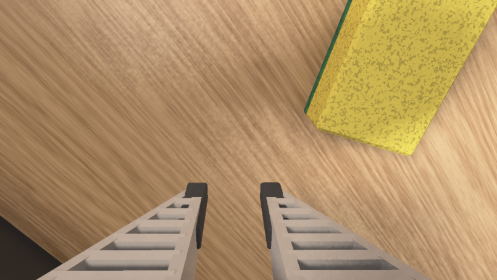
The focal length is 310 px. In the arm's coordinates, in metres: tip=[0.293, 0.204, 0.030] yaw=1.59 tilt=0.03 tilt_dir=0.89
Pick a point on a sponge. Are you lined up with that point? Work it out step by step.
Sponge: pixel (393, 68)
Going straight down, the gripper lands at: (230, 117)
Error right in the picture ≈ 0.079 m
Error up in the picture ≈ 0.034 m
Picture right, in the arm's axes = (cos(yaw), sin(yaw)) = (cos(1.59), sin(1.59)) = (-0.019, 1.000)
Picture up, in the arm's axes = (-sin(yaw), cos(yaw)) = (-1.000, -0.019)
Move = error right × picture right + error up × picture up = 0.079 × (-0.019, 1.000) + 0.034 × (-1.000, -0.019) = (-0.036, 0.078) m
Target = tip + move = (0.293, 0.204) + (-0.036, 0.078) = (0.257, 0.282) m
Length of the move = √((-0.036)² + 0.078²) = 0.086 m
Lined up (within 0.02 m)? 0.086 ≥ 0.02, so no
